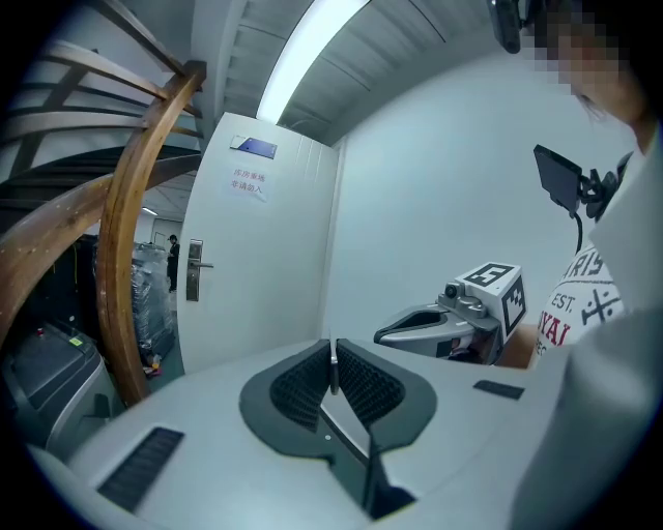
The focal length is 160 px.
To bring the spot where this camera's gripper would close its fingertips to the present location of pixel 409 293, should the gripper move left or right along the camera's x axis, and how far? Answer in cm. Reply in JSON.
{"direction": "right", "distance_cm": 34.1}

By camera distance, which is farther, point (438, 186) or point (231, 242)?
point (231, 242)

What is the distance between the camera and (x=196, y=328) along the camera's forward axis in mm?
729

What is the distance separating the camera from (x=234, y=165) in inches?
31.18

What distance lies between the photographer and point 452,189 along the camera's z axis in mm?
530

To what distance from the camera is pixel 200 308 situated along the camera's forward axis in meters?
0.747

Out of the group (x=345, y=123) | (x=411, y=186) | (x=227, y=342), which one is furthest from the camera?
(x=345, y=123)

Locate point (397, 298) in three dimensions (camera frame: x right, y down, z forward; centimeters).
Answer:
(30.9, 16.1, 70.2)

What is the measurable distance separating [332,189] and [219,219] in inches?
32.39

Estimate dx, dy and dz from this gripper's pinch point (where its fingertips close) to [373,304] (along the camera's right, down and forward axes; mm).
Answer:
(211, 160, 691)

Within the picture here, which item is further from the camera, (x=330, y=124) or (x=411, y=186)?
(x=330, y=124)

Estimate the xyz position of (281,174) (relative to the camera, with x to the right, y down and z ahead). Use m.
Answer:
(-0.344, -0.615, 0.949)

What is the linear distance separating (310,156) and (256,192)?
50.1 centimetres

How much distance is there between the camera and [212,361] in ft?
2.538

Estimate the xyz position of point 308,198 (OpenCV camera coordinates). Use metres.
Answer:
(-0.170, -0.477, 1.061)

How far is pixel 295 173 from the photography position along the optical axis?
998 millimetres

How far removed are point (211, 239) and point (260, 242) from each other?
0.957 ft

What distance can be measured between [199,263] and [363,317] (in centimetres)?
98.2

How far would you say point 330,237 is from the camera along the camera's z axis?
1129 millimetres

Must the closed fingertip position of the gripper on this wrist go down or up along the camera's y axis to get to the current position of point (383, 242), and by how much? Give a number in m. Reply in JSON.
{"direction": "up", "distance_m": 0.169}

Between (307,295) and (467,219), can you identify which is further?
(307,295)

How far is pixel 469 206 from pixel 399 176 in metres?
0.397

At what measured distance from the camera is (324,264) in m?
1.155

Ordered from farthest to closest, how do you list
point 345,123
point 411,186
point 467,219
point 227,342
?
point 345,123 → point 227,342 → point 411,186 → point 467,219

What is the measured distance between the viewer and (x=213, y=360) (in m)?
0.777

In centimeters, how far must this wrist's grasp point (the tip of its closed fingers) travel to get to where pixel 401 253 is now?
68.9

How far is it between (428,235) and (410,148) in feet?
1.645
